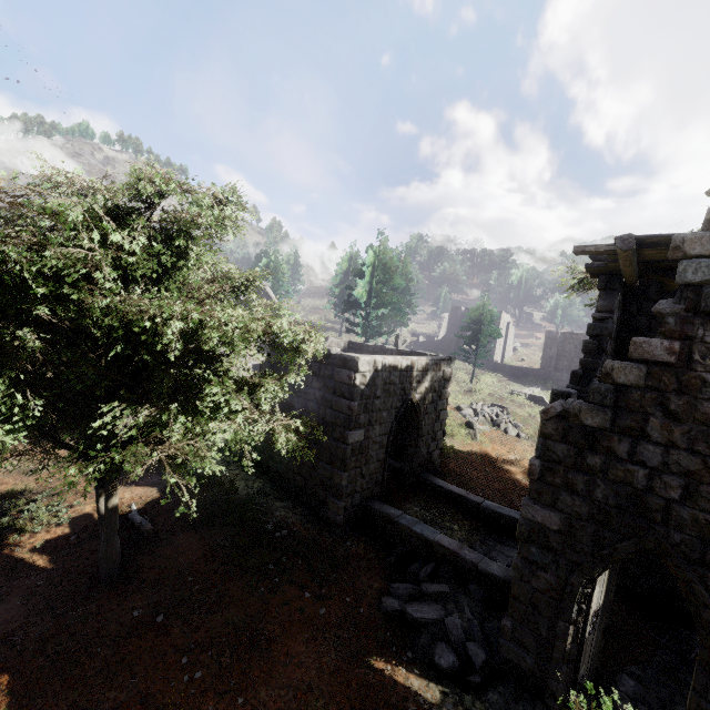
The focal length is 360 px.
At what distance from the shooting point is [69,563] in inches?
323

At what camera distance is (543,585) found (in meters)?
6.74

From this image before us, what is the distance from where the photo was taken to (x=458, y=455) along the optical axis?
1678 cm

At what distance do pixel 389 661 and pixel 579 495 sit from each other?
493 centimetres

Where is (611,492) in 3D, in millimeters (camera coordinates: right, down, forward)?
(4377, 2335, 6051)

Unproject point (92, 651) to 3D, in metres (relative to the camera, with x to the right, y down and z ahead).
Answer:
(-4.55, 5.15, 6.16)

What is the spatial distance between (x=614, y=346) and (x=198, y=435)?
1098cm

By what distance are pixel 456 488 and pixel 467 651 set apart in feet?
18.9

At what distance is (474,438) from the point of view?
19000mm

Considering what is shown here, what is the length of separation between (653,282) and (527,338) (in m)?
55.2

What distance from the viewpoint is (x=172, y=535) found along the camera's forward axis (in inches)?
348

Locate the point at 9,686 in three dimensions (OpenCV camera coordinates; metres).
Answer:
(-5.37, 5.15, 5.52)

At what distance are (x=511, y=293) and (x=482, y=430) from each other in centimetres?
6056

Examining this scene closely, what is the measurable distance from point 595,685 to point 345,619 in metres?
5.46

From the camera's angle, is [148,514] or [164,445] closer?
[164,445]

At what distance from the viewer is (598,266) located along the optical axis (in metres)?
8.61

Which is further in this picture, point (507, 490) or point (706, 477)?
point (507, 490)

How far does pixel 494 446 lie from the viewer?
18.5 m

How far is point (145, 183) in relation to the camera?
4.71 m

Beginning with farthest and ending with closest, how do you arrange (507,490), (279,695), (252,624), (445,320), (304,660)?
(445,320) > (507,490) > (252,624) > (304,660) > (279,695)

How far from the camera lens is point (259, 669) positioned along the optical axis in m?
6.28

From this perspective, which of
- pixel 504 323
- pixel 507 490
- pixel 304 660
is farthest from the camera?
pixel 504 323

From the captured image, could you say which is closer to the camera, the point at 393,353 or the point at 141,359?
the point at 141,359
